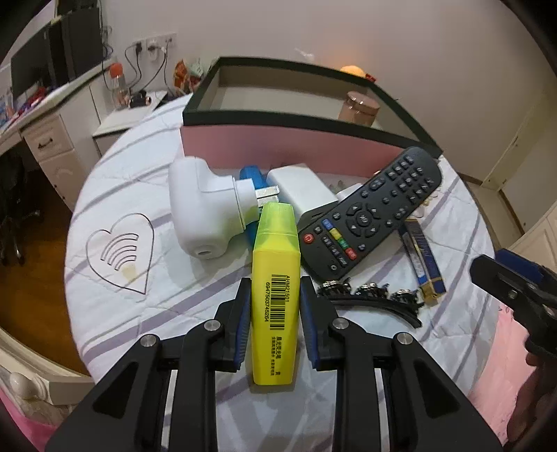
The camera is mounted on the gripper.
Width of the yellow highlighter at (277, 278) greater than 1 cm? Yep.
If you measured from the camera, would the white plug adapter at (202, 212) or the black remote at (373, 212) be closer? white plug adapter
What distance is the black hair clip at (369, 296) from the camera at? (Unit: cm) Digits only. 13
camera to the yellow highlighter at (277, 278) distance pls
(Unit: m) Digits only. 0.11
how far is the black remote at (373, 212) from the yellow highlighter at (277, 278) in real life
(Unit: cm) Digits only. 9
